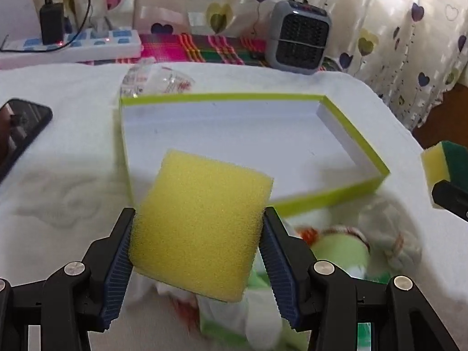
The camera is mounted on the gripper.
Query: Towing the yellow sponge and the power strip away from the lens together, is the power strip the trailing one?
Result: no
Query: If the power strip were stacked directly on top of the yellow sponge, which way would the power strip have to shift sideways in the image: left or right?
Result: right
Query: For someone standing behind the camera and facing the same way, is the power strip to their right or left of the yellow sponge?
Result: left
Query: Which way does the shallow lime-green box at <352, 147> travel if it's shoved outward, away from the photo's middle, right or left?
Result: right
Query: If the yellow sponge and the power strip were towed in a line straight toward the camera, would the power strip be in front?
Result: no
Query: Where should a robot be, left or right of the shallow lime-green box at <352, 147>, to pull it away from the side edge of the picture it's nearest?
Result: left
